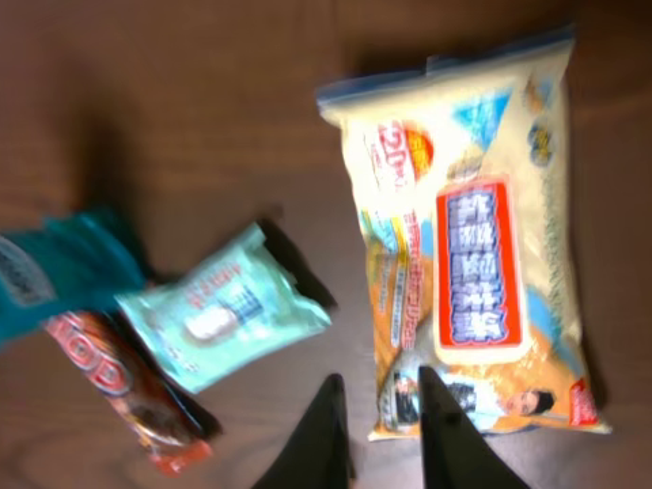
Query: If the bottle @ (18, 276) and the mint-green plastic wipes packet @ (212, 321) got mixed up and traded places, where would the bottle @ (18, 276) sit relative to the mint-green plastic wipes packet @ (212, 321) afterward, right or left?
Result: right
Query: Sweeping the gripper from the image's left edge toward its right edge, which object does it meet first, the mint-green plastic wipes packet @ (212, 321) or the bottle @ (18, 276)?
Result: the bottle
